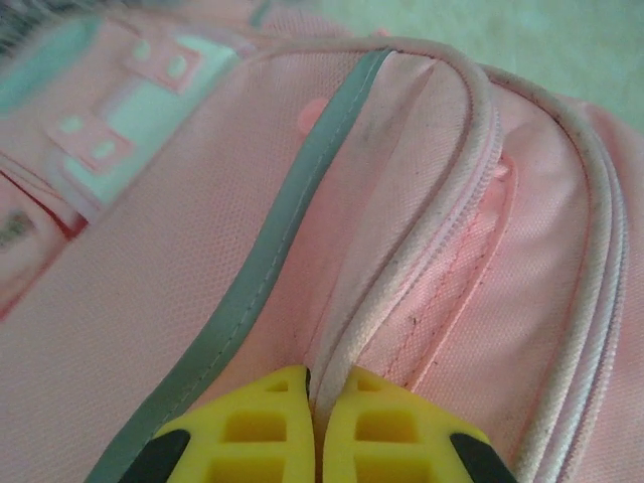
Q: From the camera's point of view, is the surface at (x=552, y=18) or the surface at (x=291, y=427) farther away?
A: The surface at (x=552, y=18).
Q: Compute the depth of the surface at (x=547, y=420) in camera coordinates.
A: 9.5 centimeters.
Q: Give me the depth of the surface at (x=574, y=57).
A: 38.3 centimeters.
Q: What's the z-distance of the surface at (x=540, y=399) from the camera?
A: 9.9 centimeters.
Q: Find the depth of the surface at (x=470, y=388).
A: 10.4 centimeters.
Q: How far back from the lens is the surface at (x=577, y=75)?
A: 37.6 centimeters.
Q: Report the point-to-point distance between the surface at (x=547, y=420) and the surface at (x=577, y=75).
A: 39.9 centimeters.
